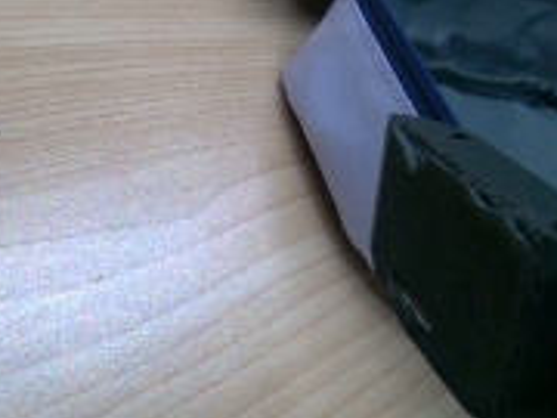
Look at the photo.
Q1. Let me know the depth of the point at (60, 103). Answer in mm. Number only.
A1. 172

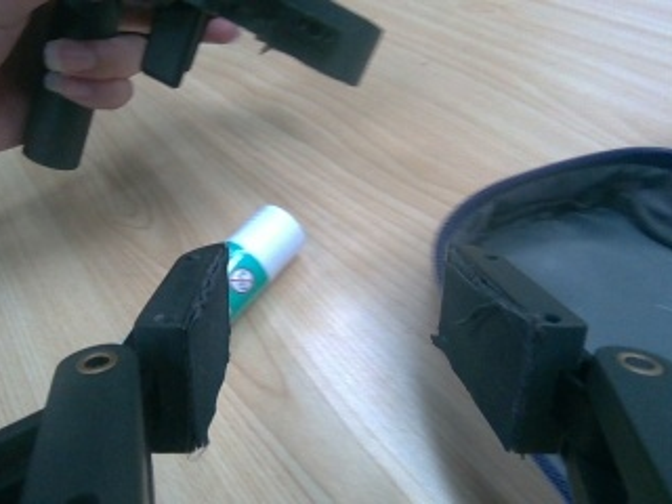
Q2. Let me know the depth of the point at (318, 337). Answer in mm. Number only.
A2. 183

